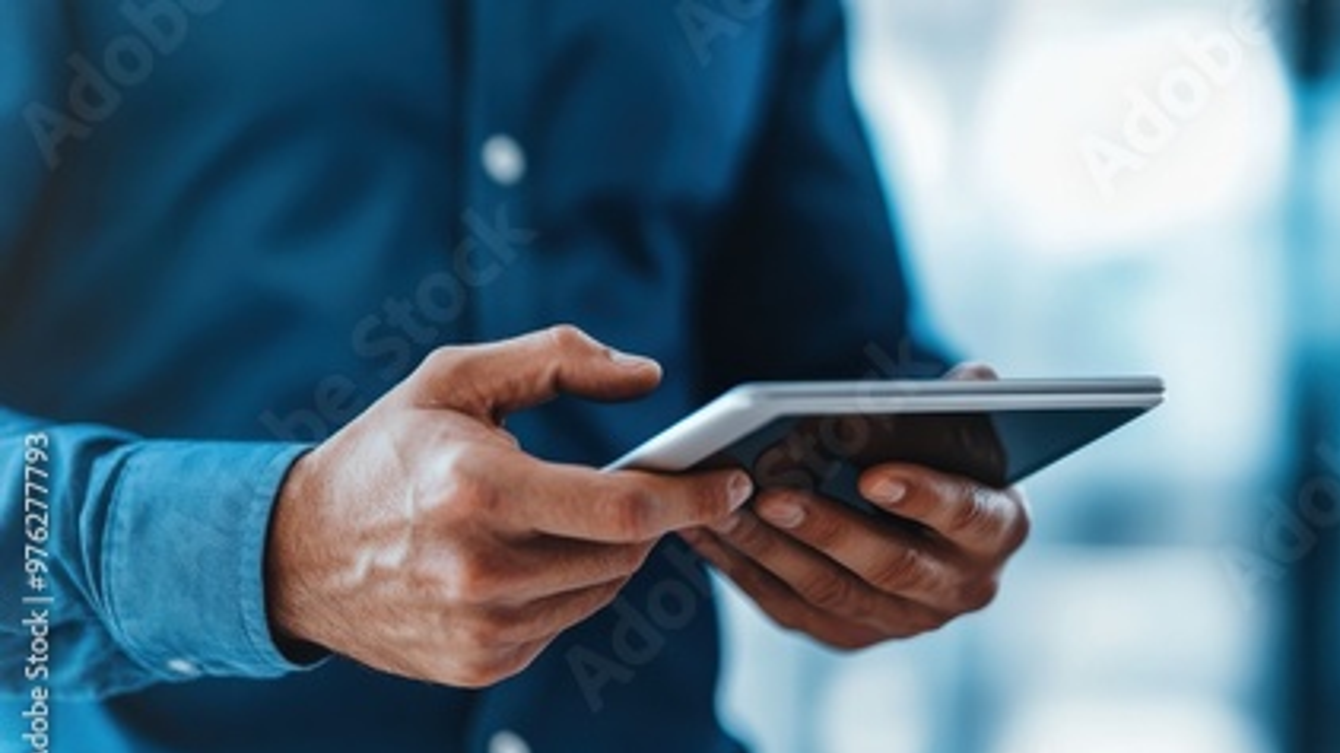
The photo places the shirt cuff at a depth of 89.1 centimeters.
A string stretched from the shirt cuff located at (195,557) to the tablet located at (890,430) would measure 25.1 centimeters.
